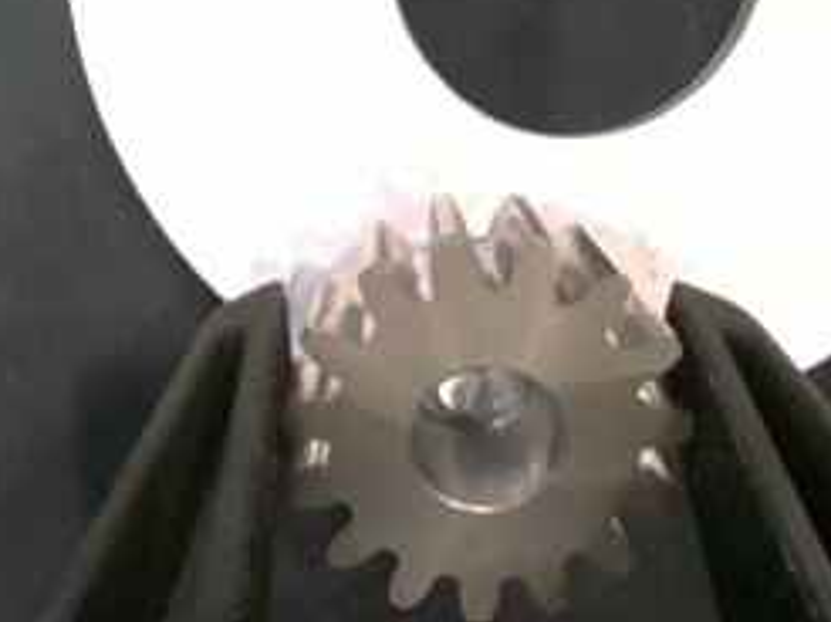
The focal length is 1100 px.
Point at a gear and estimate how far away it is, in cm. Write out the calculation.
Location: (484, 447)
Edge pixels: (301, 371), (669, 445)
Size in pixels = √((669 - 301)² + (445 - 371)²) = 375 px
Actual size ≈ 3.7 cm
Distance = focal length · actual size / size in pixels = 1100 · 3.7 / 375 = 10.9 cm
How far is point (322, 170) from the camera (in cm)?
15.4
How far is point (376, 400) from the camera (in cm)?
10.7
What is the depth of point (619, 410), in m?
0.107
